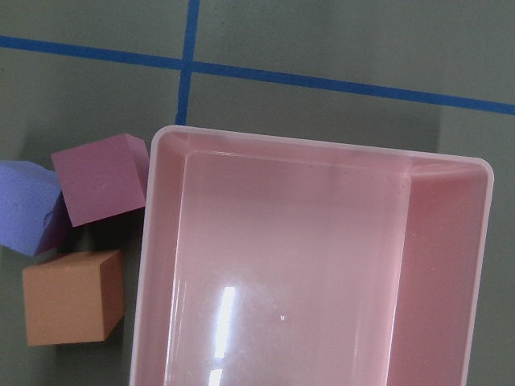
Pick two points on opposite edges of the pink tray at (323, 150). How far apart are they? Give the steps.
Physical size ≈ 25.1 cm
Edge pixels: (141, 254), (479, 286)
Size in the image = √((479 − 141)² + (286 − 254)²) = 340 px
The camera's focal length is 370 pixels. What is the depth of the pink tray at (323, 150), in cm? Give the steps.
Distance = focal length × physical size / size in the image = 370 × 25.1 / 340 = 27.3 cm
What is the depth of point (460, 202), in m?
0.302
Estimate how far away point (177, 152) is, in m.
0.316
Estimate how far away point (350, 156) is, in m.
0.297
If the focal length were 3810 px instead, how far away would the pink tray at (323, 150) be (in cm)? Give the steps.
Distance = focal length × physical size / size in the image = 3810 × 25.1 / 340 = 281.3 cm
